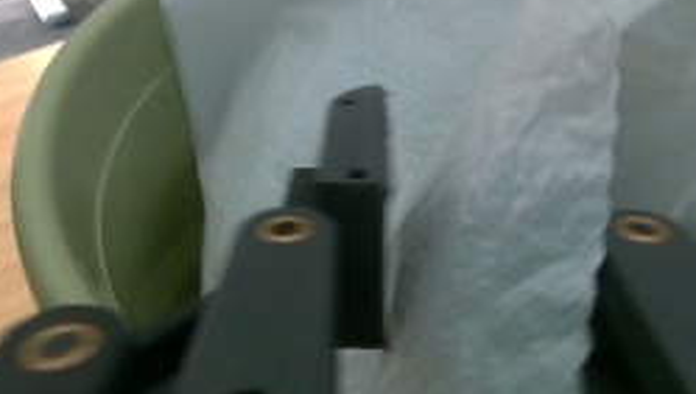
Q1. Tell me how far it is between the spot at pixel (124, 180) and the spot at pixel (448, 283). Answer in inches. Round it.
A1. 5 inches

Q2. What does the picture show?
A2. A black gripper with brass-coloured fittings is reaching into a green container with a thin, wrinkled whitish sheet in it, on a wooden surface.

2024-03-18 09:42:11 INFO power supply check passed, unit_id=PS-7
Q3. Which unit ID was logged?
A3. The logged unit ID is PS-7.

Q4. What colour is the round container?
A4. The container is a muted olive green.

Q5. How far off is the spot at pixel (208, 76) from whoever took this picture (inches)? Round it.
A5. 8 inches

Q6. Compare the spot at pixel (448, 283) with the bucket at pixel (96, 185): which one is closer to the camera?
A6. the spot at pixel (448, 283)

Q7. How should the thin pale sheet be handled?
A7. Pinch it gently and lift it slowly, since it looks thin and could tear or snag.

